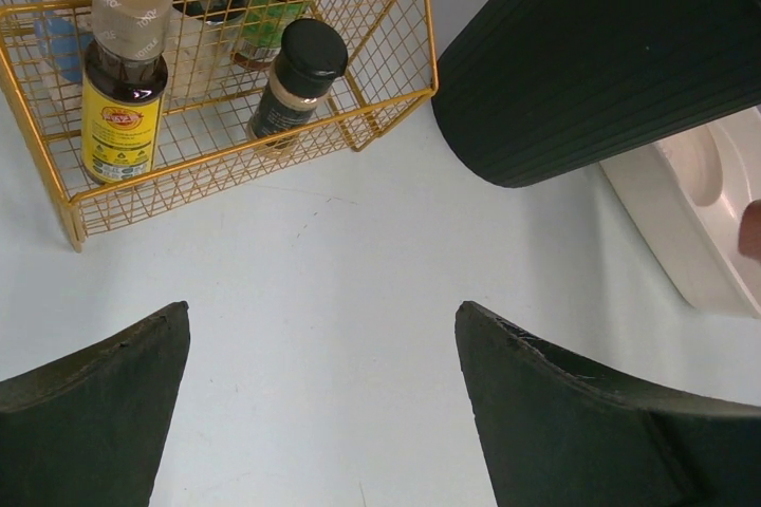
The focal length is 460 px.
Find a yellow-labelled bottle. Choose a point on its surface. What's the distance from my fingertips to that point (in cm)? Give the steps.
Where the fingertips would meet: pixel (321, 312), depth ≈ 14.9 cm
Yellow-labelled bottle: pixel (126, 69), depth ≈ 19.7 cm
Forward = object depth − fingertip depth = 19.7 − 14.9 = 4.8 cm
Right of the fingertips ≈ -8.6 cm
Down from the fingertips ≈ -10.0 cm
Distance = √(forward² + right² + down²) = √(4.8² + (-8.6)² + (-10.0)²) = 14.0 cm
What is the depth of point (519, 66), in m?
0.384
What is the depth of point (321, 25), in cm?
26.9
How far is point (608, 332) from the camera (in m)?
0.522
